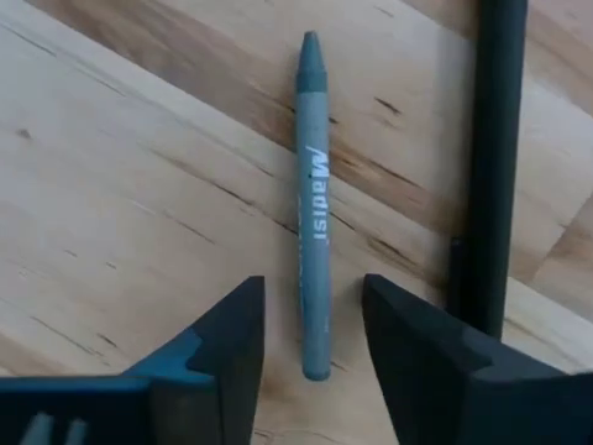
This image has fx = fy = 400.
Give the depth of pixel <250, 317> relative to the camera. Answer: Its depth is about 3.1 inches.
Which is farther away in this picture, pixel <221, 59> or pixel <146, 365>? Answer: Pixel <221, 59>, it's more distant.
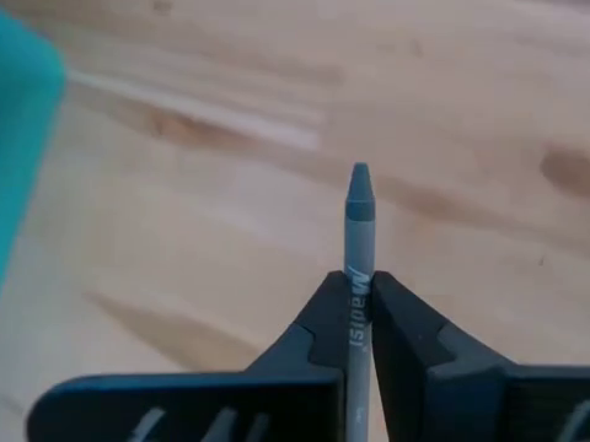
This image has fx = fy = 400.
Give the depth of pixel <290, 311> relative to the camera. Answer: Its depth is about 7.2 inches.
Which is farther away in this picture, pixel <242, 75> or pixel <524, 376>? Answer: Pixel <242, 75>, it's more distant.
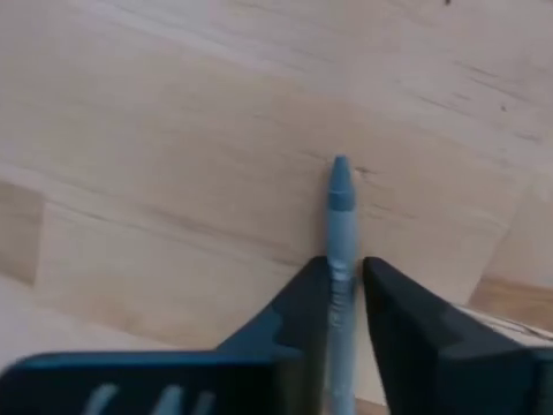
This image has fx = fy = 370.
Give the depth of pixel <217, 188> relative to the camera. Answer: Its depth is about 3.8 inches.
